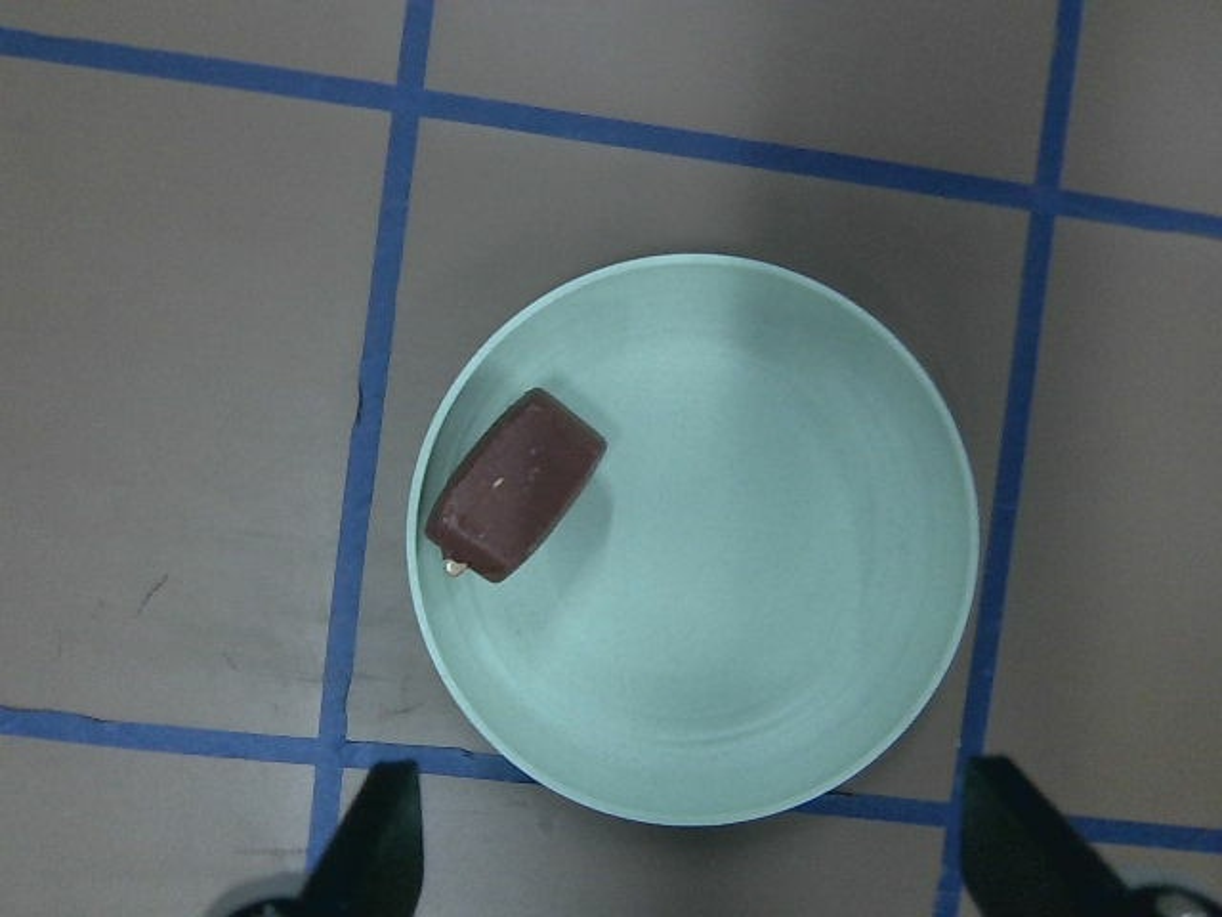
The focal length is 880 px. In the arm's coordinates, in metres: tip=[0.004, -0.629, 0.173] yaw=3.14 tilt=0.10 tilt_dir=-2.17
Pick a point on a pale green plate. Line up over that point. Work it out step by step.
Pale green plate: pixel (764, 633)
Where the gripper would land: (625, 605)
Offset right in the picture ~ 0.052 m
Offset up in the picture ~ -0.012 m
Picture right, in the arm's axes = (cos(yaw), sin(yaw)) = (cos(3.14), sin(3.14)) = (-1.000, 0.002)
Picture up, in the arm's axes = (-sin(yaw), cos(yaw)) = (-0.002, -1.000)
Move = offset right * picture right + offset up * picture up = 0.052 * (-1.000, 0.002) + (-0.012) * (-0.002, -1.000) = (-0.052, 0.012) m
Goal = tip + move = (0.004, -0.629) + (-0.052, 0.012) = (-0.048, -0.617) m
Distance to move = sqrt((-0.052)**2 + 0.012**2) = 0.053 m
Lined up to begin with (within 0.02 m)? 0.053 >= 0.02, so no
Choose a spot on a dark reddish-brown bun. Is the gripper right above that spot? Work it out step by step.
Dark reddish-brown bun: pixel (510, 482)
Where the gripper would land: (625, 605)
Offset right in the picture ~ -0.039 m
Offset up in the picture ~ 0.048 m
Picture right, in the arm's axes = (cos(yaw), sin(yaw)) = (cos(3.14), sin(3.14)) = (-1.000, 0.002)
Picture up, in the arm's axes = (-sin(yaw), cos(yaw)) = (-0.002, -1.000)
Move = offset right * picture right + offset up * picture up = -0.039 * (-1.000, 0.002) + 0.048 * (-0.002, -1.000) = (0.039, -0.048) m
Goal = tip + move = (0.004, -0.629) + (0.039, -0.048) = (0.043, -0.677) m
Distance to move = sqrt(0.039**2 + (-0.048)**2) = 0.062 m
Lined up (within 0.02 m)? 0.062 >= 0.02, so no
